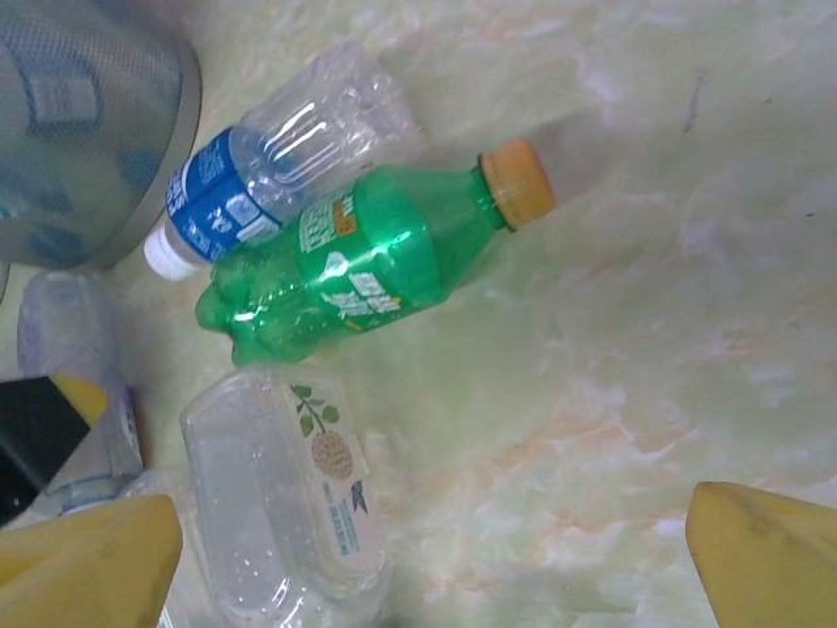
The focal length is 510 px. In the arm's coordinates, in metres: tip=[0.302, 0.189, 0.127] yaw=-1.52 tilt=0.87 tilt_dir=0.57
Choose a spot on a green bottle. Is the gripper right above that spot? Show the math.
Green bottle: at (379, 251)
Where the gripper would land: (588, 487)
Offset right in the image ≈ -0.051 m
Offset up in the image ≈ 0.085 m
Image right, in the arm's axes = (cos(yaw), sin(yaw)) = (cos(-1.52), sin(-1.52)) = (0.051, -0.999)
Image up, in the arm's axes = (-sin(yaw), cos(yaw)) = (0.999, 0.051)
Move = offset right · image right + offset up · image up = -0.051 · (0.051, -0.999) + 0.085 · (0.999, 0.051) = (0.082, 0.055) m
Target = tip + move = (0.302, 0.189) + (0.082, 0.055) = (0.384, 0.244) m
Distance to move = √(0.082² + 0.055²) = 0.099 m
Lined up (within 0.02 m)? 0.099 ≥ 0.02, so no
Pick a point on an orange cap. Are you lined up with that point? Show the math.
Orange cap: at (515, 177)
Where the gripper would land: (588, 487)
Offset right in the image ≈ -0.002 m
Offset up in the image ≈ 0.105 m
Image right, in the arm's axes = (cos(yaw), sin(yaw)) = (cos(-1.52), sin(-1.52)) = (0.051, -0.999)
Image up, in the arm's axes = (-sin(yaw), cos(yaw)) = (0.999, 0.051)
Move = offset right · image right + offset up · image up = -0.002 · (0.051, -0.999) + 0.105 · (0.999, 0.051) = (0.105, 0.007) m
Target = tip + move = (0.302, 0.189) + (0.105, 0.007) = (0.407, 0.196) m
Distance to move = √(0.105² + 0.007²) = 0.105 m
Lined up (within 0.02 m)? 0.105 ≥ 0.02, so no
